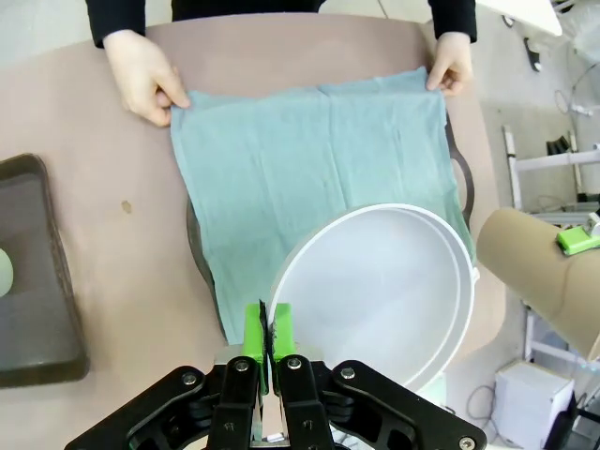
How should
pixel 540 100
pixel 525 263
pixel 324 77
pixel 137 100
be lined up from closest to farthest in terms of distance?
pixel 525 263 < pixel 137 100 < pixel 324 77 < pixel 540 100

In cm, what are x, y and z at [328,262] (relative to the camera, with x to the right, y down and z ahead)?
(1.8, 1.5, 16.8)

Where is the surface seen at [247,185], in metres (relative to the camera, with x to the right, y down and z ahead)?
(-0.055, -0.057, 0.405)

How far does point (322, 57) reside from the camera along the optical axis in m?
0.44

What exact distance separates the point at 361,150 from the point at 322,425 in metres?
0.41

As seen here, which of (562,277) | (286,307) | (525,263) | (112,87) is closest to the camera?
(286,307)

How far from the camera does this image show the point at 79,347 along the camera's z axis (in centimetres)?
35.9

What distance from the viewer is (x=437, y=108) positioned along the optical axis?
465 millimetres

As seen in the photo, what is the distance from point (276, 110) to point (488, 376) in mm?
2087

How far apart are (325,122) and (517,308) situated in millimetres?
2012

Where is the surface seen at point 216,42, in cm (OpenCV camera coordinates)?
(-10.2, -25.2, 39.8)

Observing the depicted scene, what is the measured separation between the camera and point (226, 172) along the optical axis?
0.40 metres

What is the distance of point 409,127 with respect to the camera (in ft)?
1.52

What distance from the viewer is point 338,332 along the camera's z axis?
0.18 meters

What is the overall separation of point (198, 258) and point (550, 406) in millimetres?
1974

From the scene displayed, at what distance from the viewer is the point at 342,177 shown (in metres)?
0.44

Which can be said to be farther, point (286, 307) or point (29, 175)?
point (29, 175)

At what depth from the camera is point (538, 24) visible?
0.62 meters

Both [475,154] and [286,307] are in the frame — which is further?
[475,154]

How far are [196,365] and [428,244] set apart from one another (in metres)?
0.35

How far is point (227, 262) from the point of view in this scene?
39.6 cm

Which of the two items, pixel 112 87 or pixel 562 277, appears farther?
pixel 112 87

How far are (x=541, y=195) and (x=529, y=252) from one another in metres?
2.14
